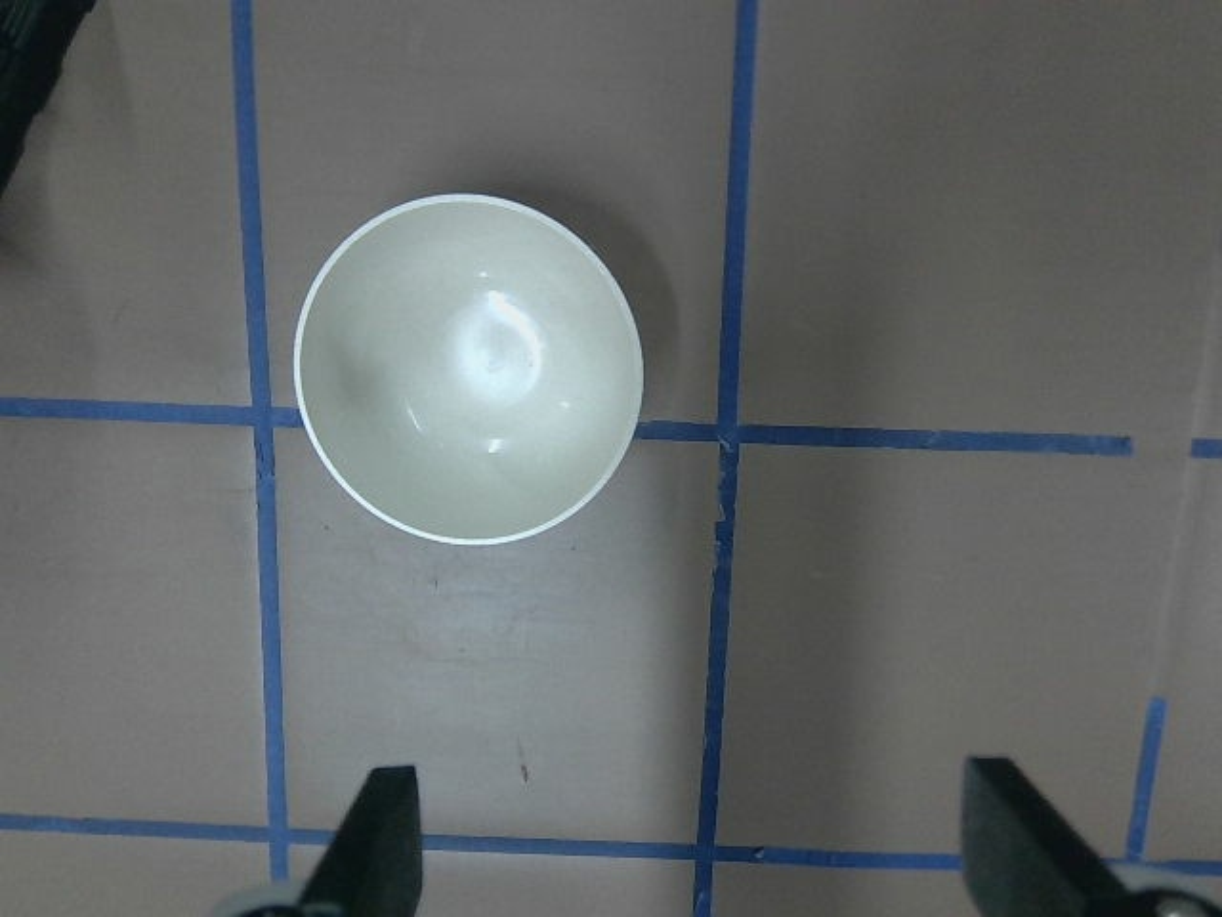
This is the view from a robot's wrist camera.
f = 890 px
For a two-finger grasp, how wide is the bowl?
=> 15.0 centimetres
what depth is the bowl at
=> 45.0 centimetres
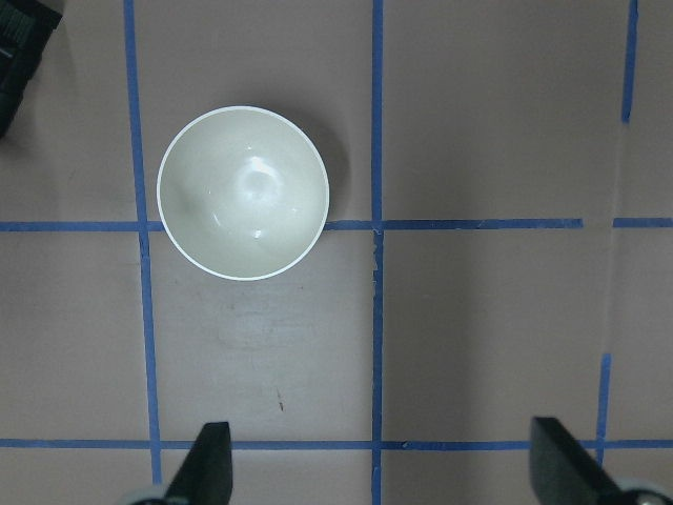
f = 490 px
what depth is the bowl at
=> 49.0 centimetres
